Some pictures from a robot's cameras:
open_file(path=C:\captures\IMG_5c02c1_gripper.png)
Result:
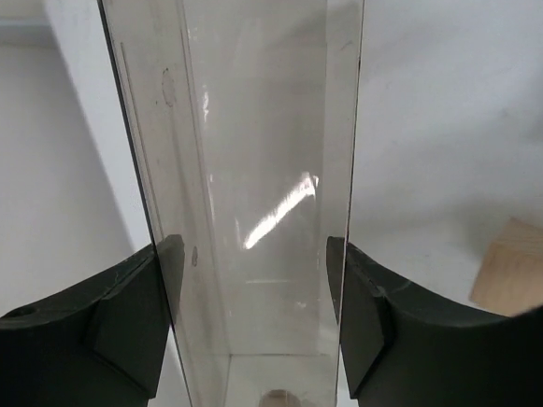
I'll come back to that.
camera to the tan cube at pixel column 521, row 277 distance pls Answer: 0.134 metres
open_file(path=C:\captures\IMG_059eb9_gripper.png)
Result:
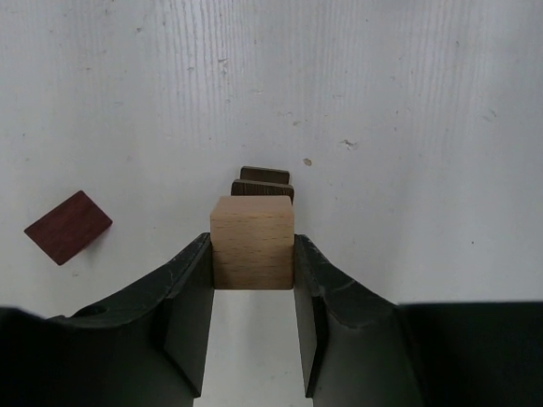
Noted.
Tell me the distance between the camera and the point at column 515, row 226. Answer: 0.236 metres
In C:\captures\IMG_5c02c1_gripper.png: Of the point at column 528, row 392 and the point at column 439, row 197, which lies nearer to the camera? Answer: the point at column 528, row 392
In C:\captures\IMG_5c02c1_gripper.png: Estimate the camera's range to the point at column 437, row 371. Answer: 0.057 metres
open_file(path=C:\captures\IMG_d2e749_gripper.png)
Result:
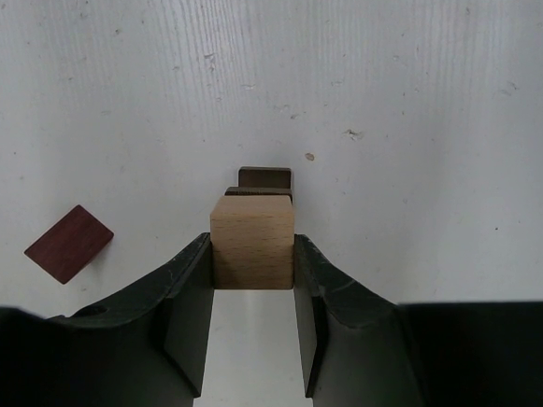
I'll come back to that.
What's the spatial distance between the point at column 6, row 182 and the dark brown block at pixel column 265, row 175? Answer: 0.161 metres
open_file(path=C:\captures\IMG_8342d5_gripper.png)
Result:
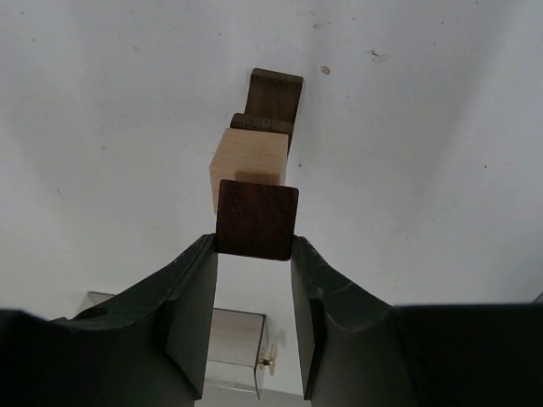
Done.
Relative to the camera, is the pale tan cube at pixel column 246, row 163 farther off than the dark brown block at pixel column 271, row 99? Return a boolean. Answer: false
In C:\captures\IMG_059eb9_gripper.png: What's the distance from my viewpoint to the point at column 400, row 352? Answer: 0.038 metres
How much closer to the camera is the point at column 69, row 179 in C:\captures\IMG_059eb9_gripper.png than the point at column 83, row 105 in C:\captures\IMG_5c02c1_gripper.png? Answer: 0.266 metres
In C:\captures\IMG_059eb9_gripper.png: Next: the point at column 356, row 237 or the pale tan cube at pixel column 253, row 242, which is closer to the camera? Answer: the pale tan cube at pixel column 253, row 242
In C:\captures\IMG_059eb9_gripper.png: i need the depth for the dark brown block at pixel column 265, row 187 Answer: 0.187 metres
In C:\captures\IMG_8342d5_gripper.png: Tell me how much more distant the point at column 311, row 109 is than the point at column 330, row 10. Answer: 0.041 metres
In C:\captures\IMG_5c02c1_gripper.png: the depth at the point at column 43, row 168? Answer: 0.524 metres
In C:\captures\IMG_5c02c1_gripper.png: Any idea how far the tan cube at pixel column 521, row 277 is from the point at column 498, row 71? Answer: 0.081 metres
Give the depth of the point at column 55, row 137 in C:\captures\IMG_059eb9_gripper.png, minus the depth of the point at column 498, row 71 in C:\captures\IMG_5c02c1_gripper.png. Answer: 0.078 metres
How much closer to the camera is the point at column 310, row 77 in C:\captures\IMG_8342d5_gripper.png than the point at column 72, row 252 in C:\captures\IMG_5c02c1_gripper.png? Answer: 0.319 metres
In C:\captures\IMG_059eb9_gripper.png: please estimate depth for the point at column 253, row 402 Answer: 0.267 metres
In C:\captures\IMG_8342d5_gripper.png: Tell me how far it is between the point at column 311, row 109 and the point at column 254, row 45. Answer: 0.050 metres
